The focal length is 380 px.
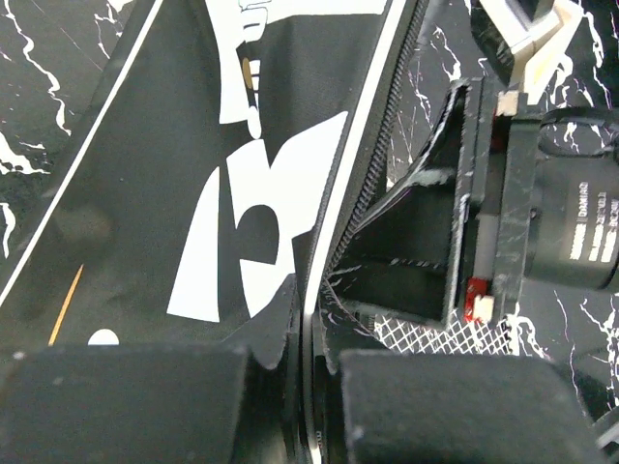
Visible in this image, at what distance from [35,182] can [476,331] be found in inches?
13.22

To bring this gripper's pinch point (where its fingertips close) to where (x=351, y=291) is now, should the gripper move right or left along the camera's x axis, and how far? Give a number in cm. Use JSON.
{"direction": "right", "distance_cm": 2.2}

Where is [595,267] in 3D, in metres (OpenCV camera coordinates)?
(0.113, 0.013, 0.148)

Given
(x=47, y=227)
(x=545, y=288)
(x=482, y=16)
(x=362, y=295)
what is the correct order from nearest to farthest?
(x=362, y=295) < (x=47, y=227) < (x=482, y=16) < (x=545, y=288)

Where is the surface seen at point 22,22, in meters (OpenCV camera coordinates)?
(-0.161, -0.119, 0.209)

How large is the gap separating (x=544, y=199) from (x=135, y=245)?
21.3cm

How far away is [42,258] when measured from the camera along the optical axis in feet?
0.690

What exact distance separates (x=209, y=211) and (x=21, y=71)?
129mm

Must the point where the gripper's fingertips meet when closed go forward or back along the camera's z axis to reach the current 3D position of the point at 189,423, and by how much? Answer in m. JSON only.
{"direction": "back", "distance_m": 0.114}

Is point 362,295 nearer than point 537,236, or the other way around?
point 537,236

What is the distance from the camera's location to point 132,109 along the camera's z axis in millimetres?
226

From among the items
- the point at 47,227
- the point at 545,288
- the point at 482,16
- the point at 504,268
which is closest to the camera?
the point at 504,268

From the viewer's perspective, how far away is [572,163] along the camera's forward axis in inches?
5.91

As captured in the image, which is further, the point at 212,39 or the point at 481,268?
the point at 212,39

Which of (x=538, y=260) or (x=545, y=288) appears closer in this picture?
(x=538, y=260)

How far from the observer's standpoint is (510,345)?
0.328 metres

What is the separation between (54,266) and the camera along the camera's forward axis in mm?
212

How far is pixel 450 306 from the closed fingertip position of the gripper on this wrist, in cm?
6.1

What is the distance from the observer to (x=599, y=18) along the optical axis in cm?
36.4

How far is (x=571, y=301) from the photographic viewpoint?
35.8cm

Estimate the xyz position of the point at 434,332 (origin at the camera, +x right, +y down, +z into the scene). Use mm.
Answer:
(101, 78, 305)

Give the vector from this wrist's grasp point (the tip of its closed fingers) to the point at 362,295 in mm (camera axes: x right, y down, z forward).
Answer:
(27, 10, 36)

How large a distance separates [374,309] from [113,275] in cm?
15.2

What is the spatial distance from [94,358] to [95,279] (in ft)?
0.699

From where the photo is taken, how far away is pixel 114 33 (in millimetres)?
224

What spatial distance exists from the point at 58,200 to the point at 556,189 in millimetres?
251

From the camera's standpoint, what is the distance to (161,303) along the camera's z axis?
0.731 ft
